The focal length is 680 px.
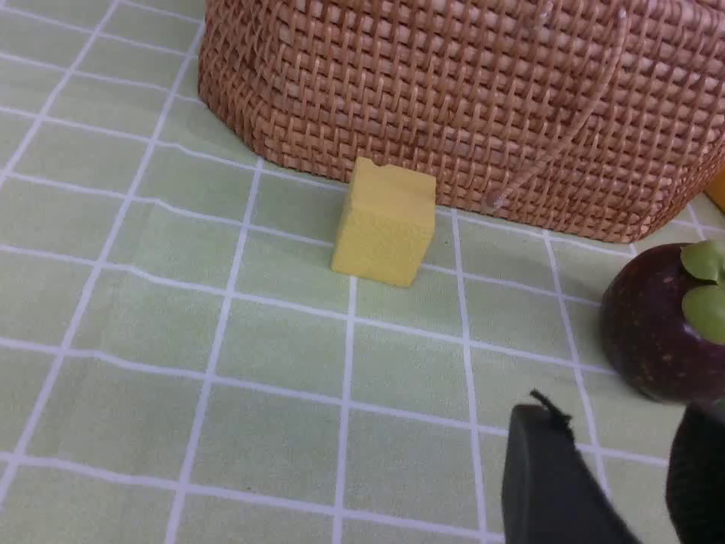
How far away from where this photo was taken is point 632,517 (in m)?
0.24

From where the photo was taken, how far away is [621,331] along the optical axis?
263 millimetres

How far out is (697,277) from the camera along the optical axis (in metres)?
0.25

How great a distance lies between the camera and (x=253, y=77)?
0.30m

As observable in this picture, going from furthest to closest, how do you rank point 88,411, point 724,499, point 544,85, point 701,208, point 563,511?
point 701,208, point 544,85, point 88,411, point 724,499, point 563,511

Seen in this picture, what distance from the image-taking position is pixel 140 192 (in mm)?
282

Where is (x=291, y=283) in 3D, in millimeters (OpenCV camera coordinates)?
(-28, 5, 271)

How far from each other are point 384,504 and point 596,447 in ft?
0.30

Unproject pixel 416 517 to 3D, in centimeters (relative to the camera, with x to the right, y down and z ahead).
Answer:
(1.7, 7.8, 21.5)

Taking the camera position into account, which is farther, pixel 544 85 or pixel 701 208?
pixel 701 208

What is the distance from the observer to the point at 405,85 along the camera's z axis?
27.6cm

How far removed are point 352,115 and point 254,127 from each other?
1.88 inches

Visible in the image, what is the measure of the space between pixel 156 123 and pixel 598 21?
194 mm

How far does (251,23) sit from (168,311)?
0.407ft

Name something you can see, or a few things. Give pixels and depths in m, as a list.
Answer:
- mangosteen (684, 333): 0.247 m

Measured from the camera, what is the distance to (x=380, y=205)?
0.26 meters

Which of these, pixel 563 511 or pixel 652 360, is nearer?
pixel 563 511

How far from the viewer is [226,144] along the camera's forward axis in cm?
32.0
